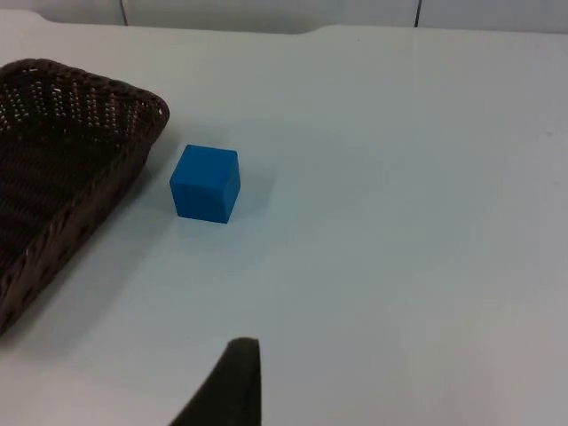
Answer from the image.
From the lens, the big blue block near (205, 184) is about 475 mm away.
The camera is separated from the point at (525, 120) by 597 mm.
Between the point at (423, 287) and the point at (233, 117), the greater distance from the camera belongs to the point at (233, 117).
The segment joining the point at (423, 287) and the big blue block near (205, 184) has a length of 207 mm.
distance from the point at (122, 308) to the point at (525, 120) is roughly 463 mm
Along the camera's viewing axis, the point at (122, 308) is 448 mm out.
